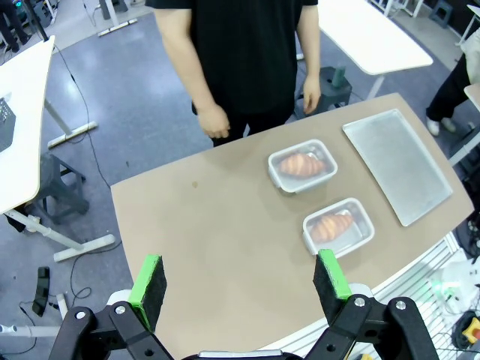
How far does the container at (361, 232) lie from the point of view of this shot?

Depth: 73.2 centimetres.

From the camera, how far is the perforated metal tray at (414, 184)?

Depth: 81.5 centimetres.

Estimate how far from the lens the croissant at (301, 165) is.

That's 83.1 centimetres.

